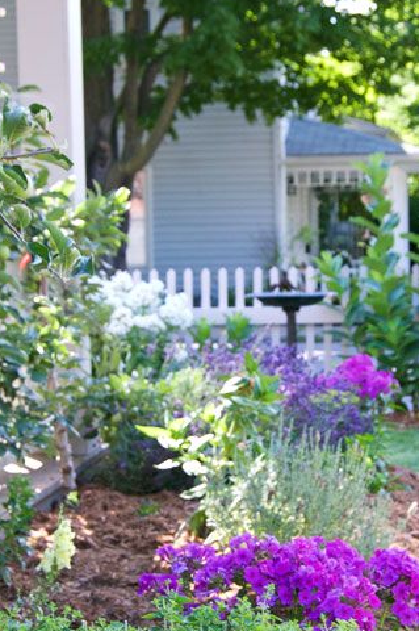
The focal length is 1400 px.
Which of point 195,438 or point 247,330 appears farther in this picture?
point 247,330

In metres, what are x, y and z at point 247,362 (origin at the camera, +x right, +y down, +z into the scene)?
(0.15, 0.18, 5.51)

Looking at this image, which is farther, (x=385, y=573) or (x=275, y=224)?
(x=275, y=224)

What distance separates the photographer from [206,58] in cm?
1504

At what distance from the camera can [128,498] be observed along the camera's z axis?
603 centimetres

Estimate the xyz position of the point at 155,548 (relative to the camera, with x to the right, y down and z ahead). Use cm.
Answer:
(-20, 85, 509)

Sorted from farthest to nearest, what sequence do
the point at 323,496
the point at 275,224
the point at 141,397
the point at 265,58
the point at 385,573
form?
the point at 275,224
the point at 265,58
the point at 141,397
the point at 323,496
the point at 385,573

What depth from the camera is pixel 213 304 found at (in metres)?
16.0

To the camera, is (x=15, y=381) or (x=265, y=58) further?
(x=265, y=58)

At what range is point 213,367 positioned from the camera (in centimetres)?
682

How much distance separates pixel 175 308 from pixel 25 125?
13.7 ft

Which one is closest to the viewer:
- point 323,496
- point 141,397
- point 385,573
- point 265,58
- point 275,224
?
point 385,573

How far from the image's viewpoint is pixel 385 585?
3.93 meters

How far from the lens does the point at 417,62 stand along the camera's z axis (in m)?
15.9

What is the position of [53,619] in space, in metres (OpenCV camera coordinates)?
(-0.31, 0.61, 2.80)

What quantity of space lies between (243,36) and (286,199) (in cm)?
636

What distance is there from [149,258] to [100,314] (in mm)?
12834

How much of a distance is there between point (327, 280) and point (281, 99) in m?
6.49

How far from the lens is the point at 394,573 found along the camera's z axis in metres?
3.92

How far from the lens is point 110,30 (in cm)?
1660

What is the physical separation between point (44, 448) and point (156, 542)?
0.58 metres

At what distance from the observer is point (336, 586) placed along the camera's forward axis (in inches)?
144

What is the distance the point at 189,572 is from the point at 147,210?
49.3 feet
